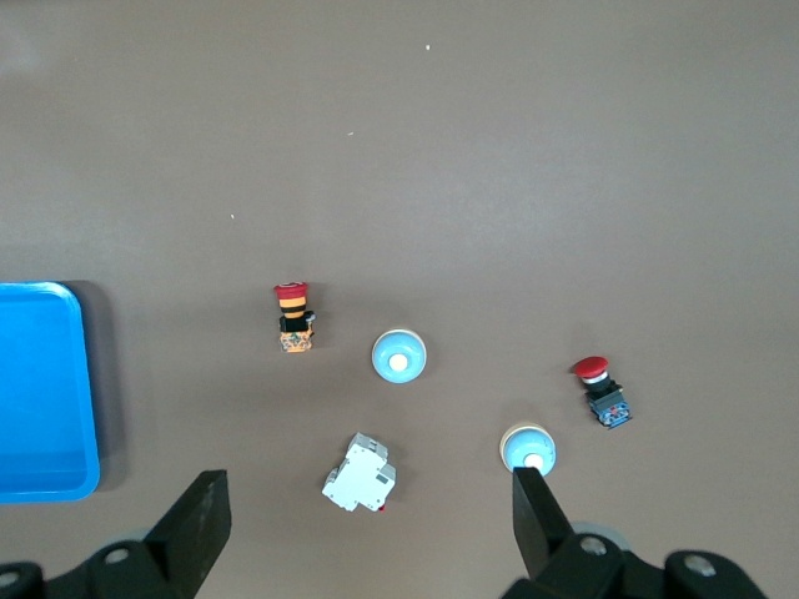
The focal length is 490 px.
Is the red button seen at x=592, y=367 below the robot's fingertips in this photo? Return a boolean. False.
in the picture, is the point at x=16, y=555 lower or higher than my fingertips In the picture, the point at x=16, y=555 appears lower than the fingertips.
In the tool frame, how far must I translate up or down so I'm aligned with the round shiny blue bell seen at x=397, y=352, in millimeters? Shift 42mm down.
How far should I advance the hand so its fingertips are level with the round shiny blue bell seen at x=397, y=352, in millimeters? Close to 381mm.
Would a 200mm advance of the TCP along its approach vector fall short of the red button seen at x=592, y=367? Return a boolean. true
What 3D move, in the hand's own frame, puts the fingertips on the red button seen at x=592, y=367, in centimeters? It's 23cm to the right, 6cm down and 38cm forward in the gripper's frame.
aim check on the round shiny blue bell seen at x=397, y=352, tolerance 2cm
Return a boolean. false
